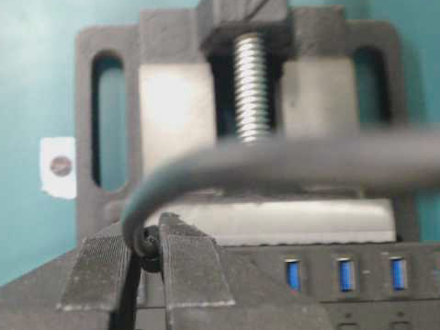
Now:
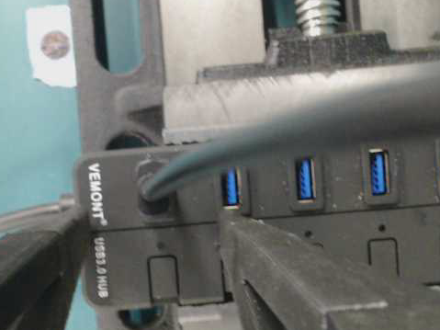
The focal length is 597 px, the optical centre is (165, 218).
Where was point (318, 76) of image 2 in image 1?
[251, 205]
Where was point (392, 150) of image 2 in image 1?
[303, 260]
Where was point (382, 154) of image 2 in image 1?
[296, 264]
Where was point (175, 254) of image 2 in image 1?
[144, 329]
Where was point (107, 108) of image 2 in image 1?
[97, 217]
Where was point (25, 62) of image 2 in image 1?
[36, 178]
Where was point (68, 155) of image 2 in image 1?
[64, 251]
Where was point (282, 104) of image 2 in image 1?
[225, 224]
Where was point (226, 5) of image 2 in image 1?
[190, 149]
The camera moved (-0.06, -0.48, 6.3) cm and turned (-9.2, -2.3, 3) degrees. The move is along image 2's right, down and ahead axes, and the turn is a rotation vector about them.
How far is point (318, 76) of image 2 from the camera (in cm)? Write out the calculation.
In image 1: (251, 205)
Lens distortion: small
With the camera's turn undone = (251, 205) rotated by (9.2, 2.3, -3) degrees = (274, 102)
Disparity in x = 274 − 318 = -44 px
Pixels from centre = 274 − 165 = 109 px
Depth = (focal length × move right − pixels from centre × move ahead) ÷ disparity = (597 × (-0.06) − 109 × 6.3) ÷ (-44) = (-35.82 − 686.7) ÷ (-44) = -722.52 ÷ (-44) = 16.4 cm
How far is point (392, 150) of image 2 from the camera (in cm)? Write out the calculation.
In image 1: (303, 260)
Lens distortion: small
With the camera's turn undone = (303, 260) rotated by (9.2, 2.3, -3) degrees = (328, 156)
Disparity in x = 328 − 392 = -64 px
Pixels from centre = 328 − 165 = 163 px
Depth = (focal length × move right − pixels from centre × move ahead) ÷ disparity = (597 × (-0.06) − 163 × 6.3) ÷ (-64) = (-35.82 − 1026.9) ÷ (-64) = -1062.72 ÷ (-64) = 16.6 cm
